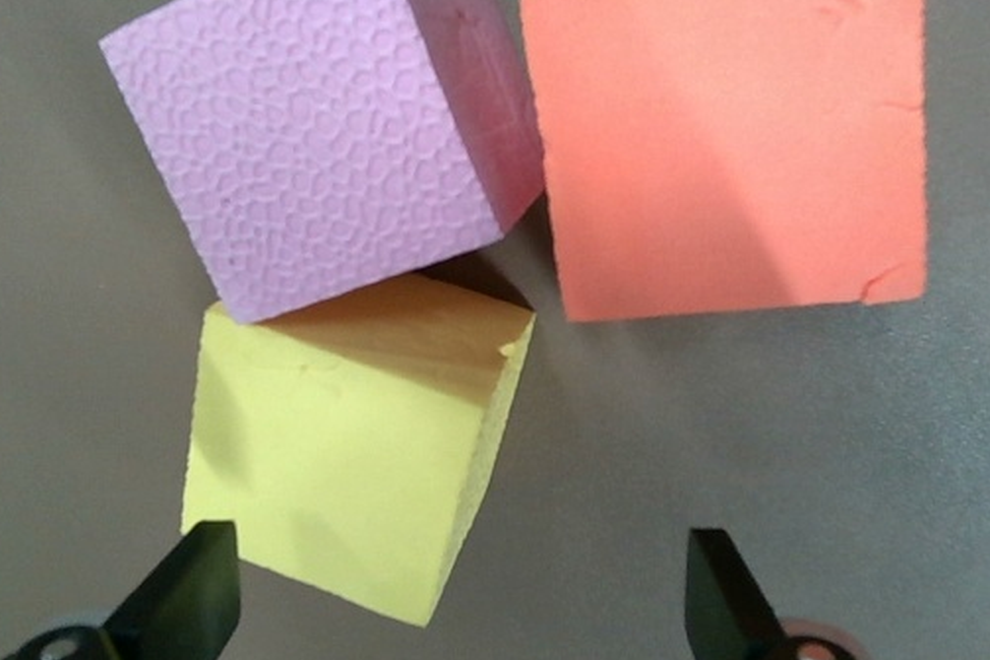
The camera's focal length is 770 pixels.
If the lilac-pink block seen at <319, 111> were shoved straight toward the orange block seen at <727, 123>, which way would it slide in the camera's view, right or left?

Right.

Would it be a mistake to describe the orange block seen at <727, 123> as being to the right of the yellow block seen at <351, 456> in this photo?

No.

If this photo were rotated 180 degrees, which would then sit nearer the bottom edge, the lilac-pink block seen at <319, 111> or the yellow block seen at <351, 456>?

The lilac-pink block.

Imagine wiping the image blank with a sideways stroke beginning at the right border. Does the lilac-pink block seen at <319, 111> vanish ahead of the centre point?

No.

